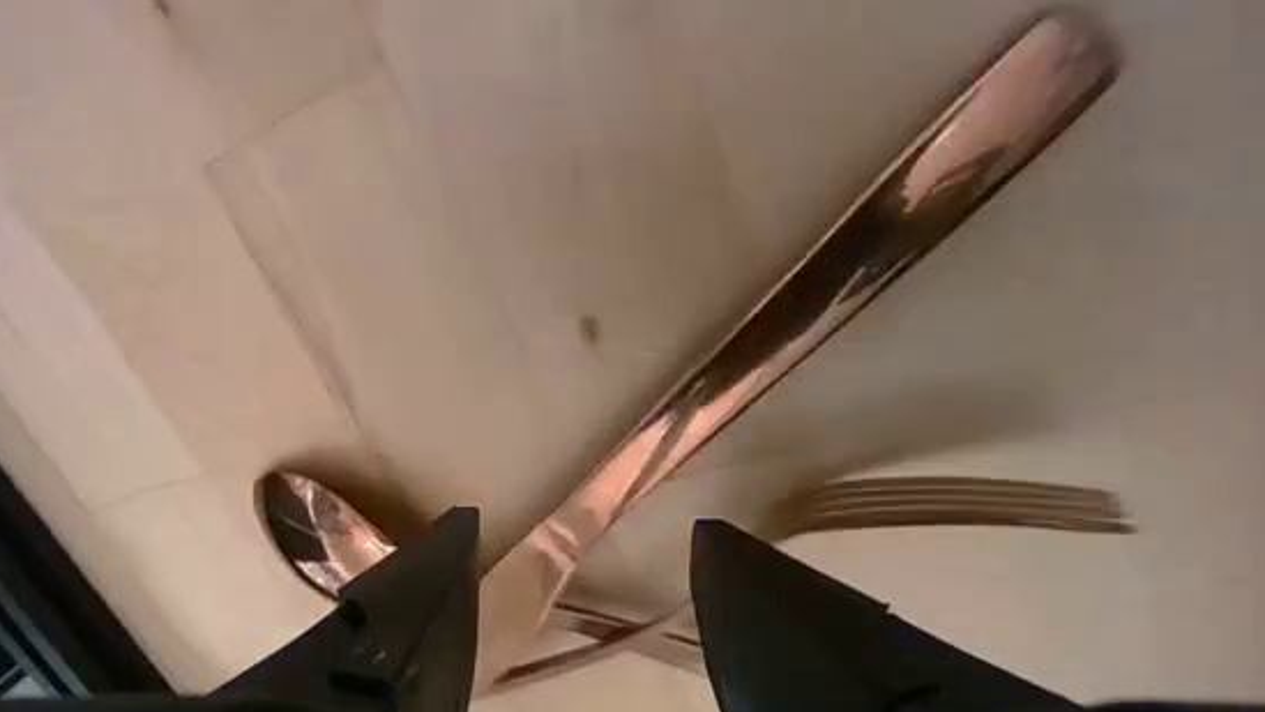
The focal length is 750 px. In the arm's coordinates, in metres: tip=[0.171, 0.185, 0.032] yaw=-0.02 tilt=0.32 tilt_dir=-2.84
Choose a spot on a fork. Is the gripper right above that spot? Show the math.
Fork: pixel (906, 498)
Going straight down, the gripper lands at: (650, 439)
Error right in the picture ≈ 0.047 m
Error up in the picture ≈ -0.007 m
Picture right, in the arm's axes = (cos(yaw), sin(yaw)) = (cos(-0.02), sin(-0.02)) = (1.000, -0.020)
Picture up, in the arm's axes = (-sin(yaw), cos(yaw)) = (0.020, 1.000)
Move = error right · picture right + error up · picture up = 0.047 · (1.000, -0.020) + (-0.007) · (0.020, 1.000) = (0.047, -0.008) m
Goal = tip + move = (0.171, 0.185) + (0.047, -0.008) = (0.218, 0.177) m
Length of the move = √(0.047² + (-0.008)²) = 0.048 m
Lined up (within 0.02 m)? 0.048 ≥ 0.02, so no
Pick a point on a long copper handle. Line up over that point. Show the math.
Long copper handle: pixel (1049, 77)
Going straight down, the gripper lands at: (650, 439)
Error right in the picture ≈ 0.052 m
Error up in the picture ≈ 0.063 m
Picture right, in the arm's axes = (cos(yaw), sin(yaw)) = (cos(-0.02), sin(-0.02)) = (1.000, -0.020)
Picture up, in the arm's axes = (-sin(yaw), cos(yaw)) = (0.020, 1.000)
Move = error right · picture right + error up · picture up = 0.052 · (1.000, -0.020) + 0.063 · (0.020, 1.000) = (0.053, 0.062) m
Goal = tip + move = (0.171, 0.185) + (0.053, 0.062) = (0.224, 0.247) m
Length of the move = √(0.053² + 0.062²) = 0.082 m
Already lined up (within 0.02 m)? 0.082 ≥ 0.02, so no
